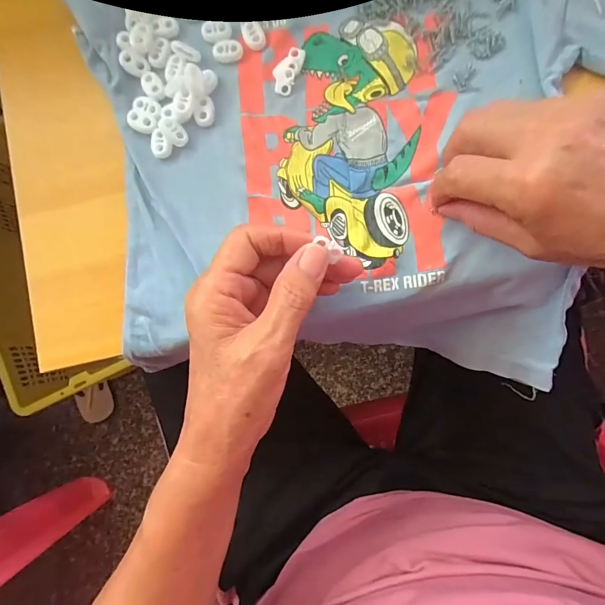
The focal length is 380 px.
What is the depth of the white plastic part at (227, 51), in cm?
27.9
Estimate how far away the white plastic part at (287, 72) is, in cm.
27.6
